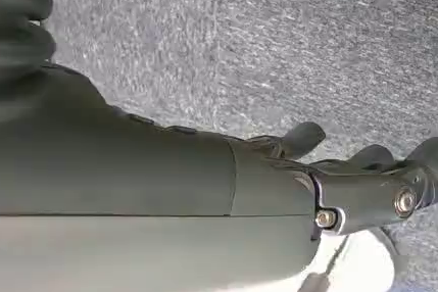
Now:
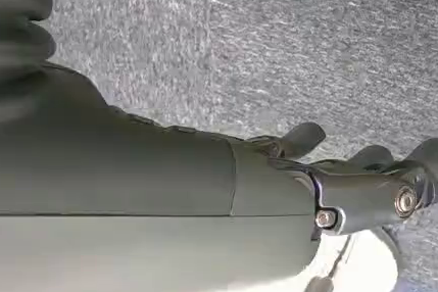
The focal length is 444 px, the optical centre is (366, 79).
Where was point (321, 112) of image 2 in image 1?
[324, 110]
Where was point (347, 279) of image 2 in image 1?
[344, 276]
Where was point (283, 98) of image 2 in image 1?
[287, 94]
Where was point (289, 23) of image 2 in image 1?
[297, 19]
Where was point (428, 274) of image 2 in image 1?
[425, 276]
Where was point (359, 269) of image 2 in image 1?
[357, 266]
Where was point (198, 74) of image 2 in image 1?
[203, 64]
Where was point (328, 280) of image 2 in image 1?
[324, 276]
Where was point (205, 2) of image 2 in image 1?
out of view
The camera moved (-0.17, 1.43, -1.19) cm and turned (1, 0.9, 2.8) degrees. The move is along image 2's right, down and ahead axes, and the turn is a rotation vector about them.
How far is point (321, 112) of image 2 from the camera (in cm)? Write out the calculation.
Match in image 1: (324, 110)
Lens distortion: small
With the camera's turn undone = (324, 110) rotated by (-1, -0.9, -2.8) degrees = (319, 120)
Disparity in y = 120 − 112 = 8 px, too small to triangulate
Depth by eye ≈ 88.2 cm
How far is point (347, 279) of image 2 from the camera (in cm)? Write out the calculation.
Match in image 1: (344, 276)
Lens distortion: small
With the camera's turn undone = (344, 276) rotated by (-1, -0.9, -2.8) degrees = (347, 287)
Disparity in y = 287 − 279 = 8 px, too small to triangulate
Depth by eye ≈ 106.2 cm
